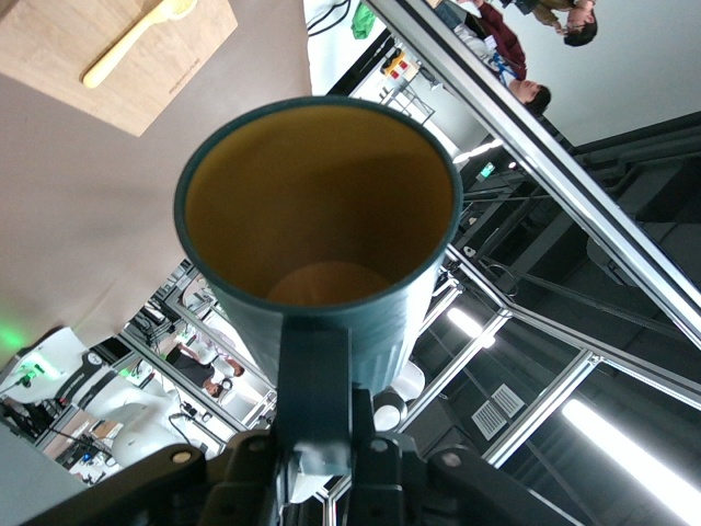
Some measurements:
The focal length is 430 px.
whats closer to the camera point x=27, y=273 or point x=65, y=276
Point x=27, y=273.
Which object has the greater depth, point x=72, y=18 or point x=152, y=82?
Point x=152, y=82.
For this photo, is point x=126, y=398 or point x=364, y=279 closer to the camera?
Point x=364, y=279.
